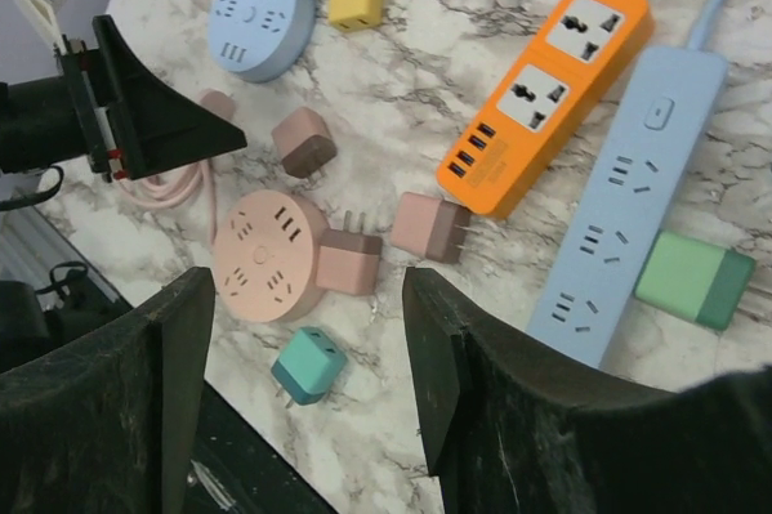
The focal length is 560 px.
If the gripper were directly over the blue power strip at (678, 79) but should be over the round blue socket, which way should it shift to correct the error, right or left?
left

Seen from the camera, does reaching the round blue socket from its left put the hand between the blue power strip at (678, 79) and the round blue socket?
no

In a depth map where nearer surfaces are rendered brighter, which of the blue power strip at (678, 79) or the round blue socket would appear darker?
the round blue socket

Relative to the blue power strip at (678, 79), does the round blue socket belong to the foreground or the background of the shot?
the background

